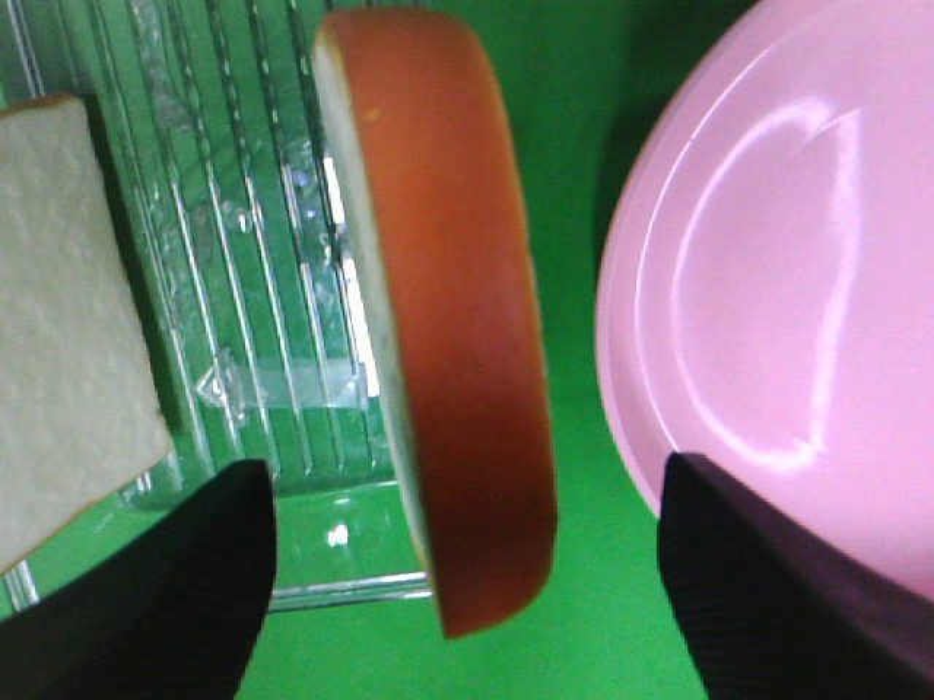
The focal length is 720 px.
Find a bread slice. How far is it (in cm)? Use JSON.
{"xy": [82, 426], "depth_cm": 19.0}
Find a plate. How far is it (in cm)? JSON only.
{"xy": [766, 290], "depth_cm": 21.3}
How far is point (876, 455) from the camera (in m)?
0.231
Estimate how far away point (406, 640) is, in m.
0.259
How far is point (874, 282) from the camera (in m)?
0.215
